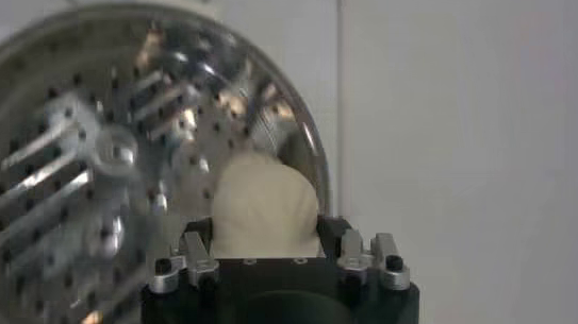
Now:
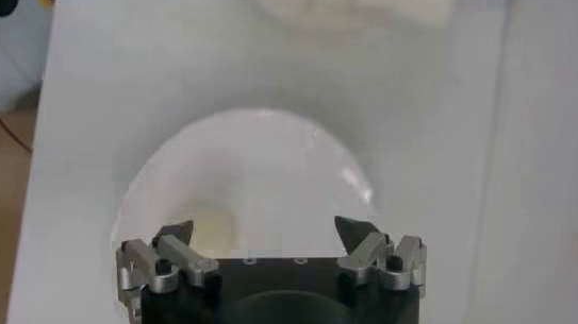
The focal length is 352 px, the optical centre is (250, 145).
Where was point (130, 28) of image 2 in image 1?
out of view
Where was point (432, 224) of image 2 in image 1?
out of view
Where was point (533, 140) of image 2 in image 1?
out of view
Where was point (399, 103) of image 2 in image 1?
out of view
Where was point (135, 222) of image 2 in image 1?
out of view
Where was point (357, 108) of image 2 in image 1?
out of view
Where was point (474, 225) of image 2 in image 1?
out of view
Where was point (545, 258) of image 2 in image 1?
out of view
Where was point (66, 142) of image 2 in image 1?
out of view
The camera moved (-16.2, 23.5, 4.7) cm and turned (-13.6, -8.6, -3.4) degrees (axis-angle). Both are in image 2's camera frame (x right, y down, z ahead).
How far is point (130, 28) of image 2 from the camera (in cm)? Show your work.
Same point in image 1: out of view, so can't triangulate
Depth ≈ 37.8 cm
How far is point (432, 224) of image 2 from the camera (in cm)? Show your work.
Same point in image 1: out of view, so can't triangulate
Depth ≈ 48.4 cm
